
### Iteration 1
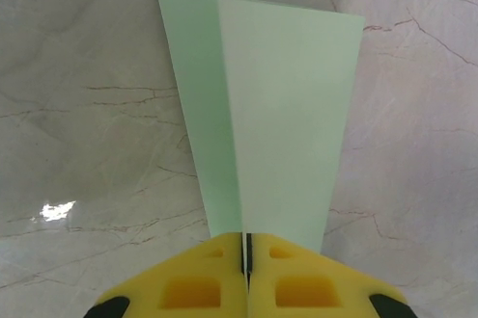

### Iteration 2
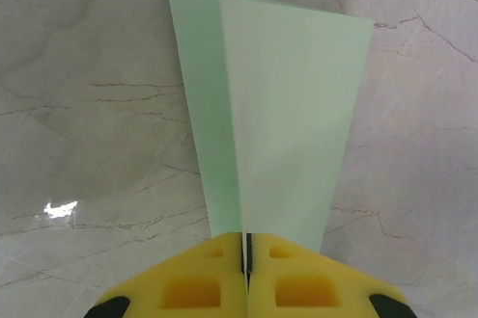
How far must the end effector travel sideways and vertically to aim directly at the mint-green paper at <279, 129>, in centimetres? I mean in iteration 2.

right: 1.1 / up: 0.9

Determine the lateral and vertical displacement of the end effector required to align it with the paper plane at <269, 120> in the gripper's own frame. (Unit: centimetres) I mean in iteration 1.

right: 0.8 / up: 1.4

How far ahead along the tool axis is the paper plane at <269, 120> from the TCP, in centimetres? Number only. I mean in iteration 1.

4.4

